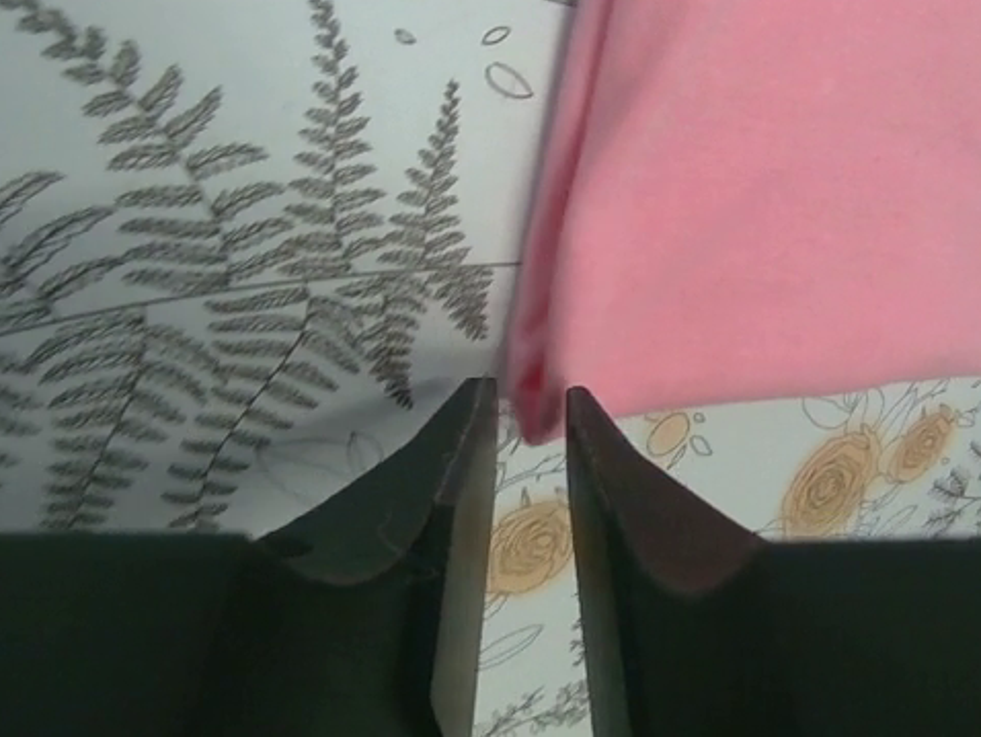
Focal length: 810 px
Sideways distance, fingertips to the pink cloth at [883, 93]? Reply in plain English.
About 0.076 m right, I think.

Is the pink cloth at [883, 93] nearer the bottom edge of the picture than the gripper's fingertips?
No.

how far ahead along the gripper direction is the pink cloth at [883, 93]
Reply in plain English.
Something like 0.063 m.

